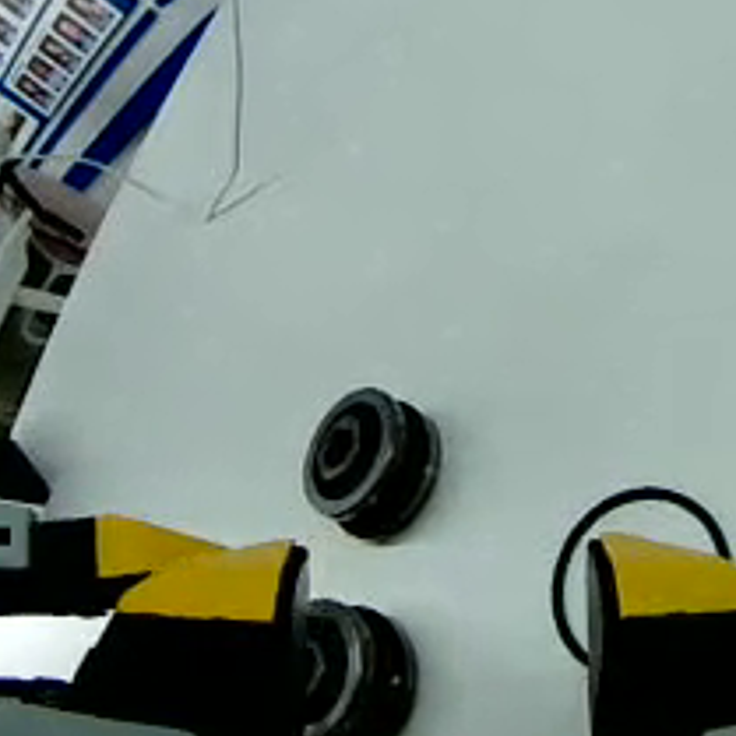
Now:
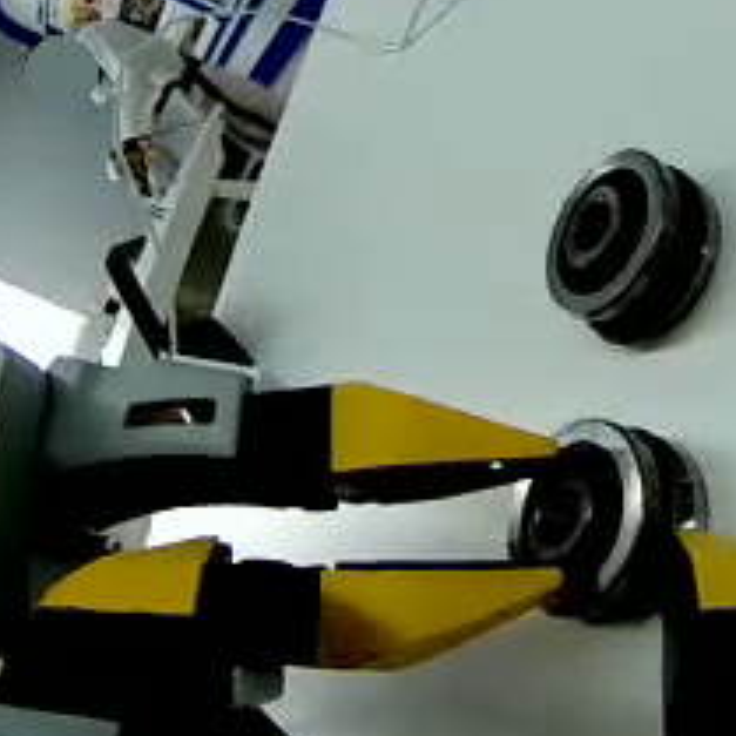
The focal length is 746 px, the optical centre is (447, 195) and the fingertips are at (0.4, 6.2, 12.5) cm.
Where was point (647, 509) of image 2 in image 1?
[364, 671]
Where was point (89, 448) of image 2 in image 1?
out of view
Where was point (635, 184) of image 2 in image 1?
[374, 418]
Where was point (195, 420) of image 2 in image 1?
out of view
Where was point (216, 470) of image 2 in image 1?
[14, 582]
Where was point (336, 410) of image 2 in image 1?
[101, 536]
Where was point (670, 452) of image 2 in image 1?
[387, 627]
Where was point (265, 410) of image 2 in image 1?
[52, 535]
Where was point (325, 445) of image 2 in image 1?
[94, 563]
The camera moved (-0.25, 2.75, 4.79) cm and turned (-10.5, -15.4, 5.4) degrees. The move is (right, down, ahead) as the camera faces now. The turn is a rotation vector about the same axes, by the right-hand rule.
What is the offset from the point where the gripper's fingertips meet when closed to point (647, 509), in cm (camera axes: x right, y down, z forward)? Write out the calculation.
In image 1: (364, 671)
Lens distortion: too large to triangulate
Estimated depth ≈ 12.6 cm
Right of the camera ≈ 3.7 cm
Down from the camera ≈ 5.8 cm
From the fingertips = (right, down, depth) - fingertips = (3.7, 5.8, 12.6) - (0.4, 6.2, 12.5) = (3.3, -0.4, 0.1) cm
Between the fingers? maybe
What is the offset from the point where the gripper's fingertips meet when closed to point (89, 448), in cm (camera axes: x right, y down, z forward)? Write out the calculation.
In image 1: out of view, so can't triangulate
Estimated depth ≈ 15.7 cm
Right of the camera ≈ -8.6 cm
Down from the camera ≈ 6.1 cm
From the fingertips = (right, down, depth) - fingertips = (-8.6, 6.1, 15.7) - (0.4, 6.2, 12.5) = (-9.0, -0.1, 3.2) cm
Between the fingers? no
